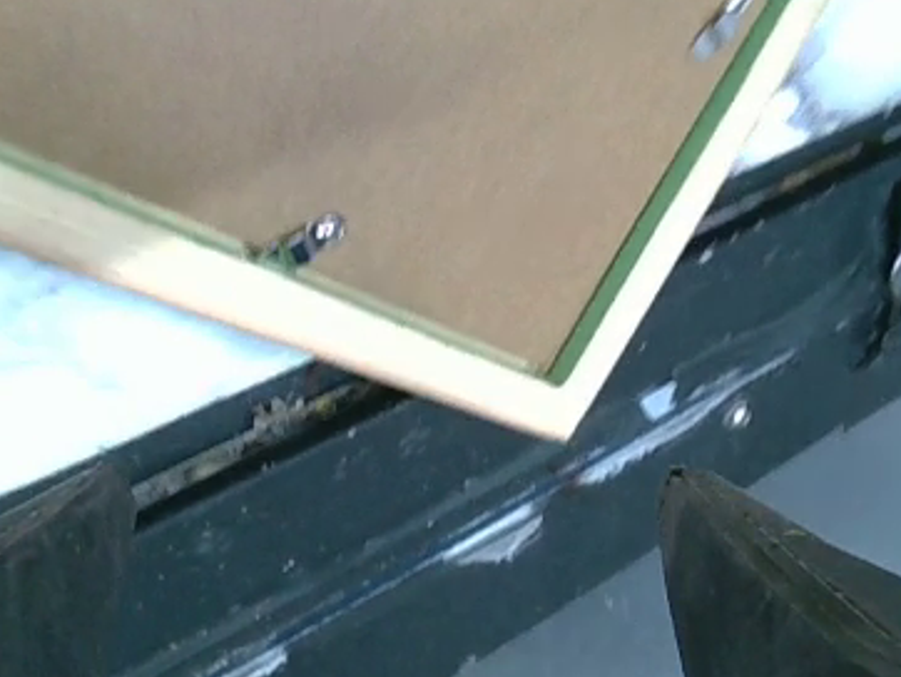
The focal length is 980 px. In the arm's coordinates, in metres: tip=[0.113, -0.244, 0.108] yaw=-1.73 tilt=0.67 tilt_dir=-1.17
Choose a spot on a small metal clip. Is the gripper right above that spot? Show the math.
Small metal clip: at (312, 237)
Spot straight below the gripper: (193, 295)
Error right in the image ≈ 0.032 m
Error up in the image ≈ 0.003 m
Image right, in the arm's axes = (cos(yaw), sin(yaw)) = (cos(-1.73), sin(-1.73)) = (-0.159, -0.987)
Image up, in the arm's axes = (-sin(yaw), cos(yaw)) = (0.987, -0.159)
Move = error right × image right + error up × image up = 0.032 × (-0.159, -0.987) + 0.003 × (0.987, -0.159) = (-0.002, -0.032) m
Goal = tip + move = (0.113, -0.244) + (-0.002, -0.032) = (0.111, -0.276) m
Distance to move = √((-0.002)² + (-0.032)²) = 0.032 m
Lined up (within 0.02 m)? 0.032 ≥ 0.02, so no
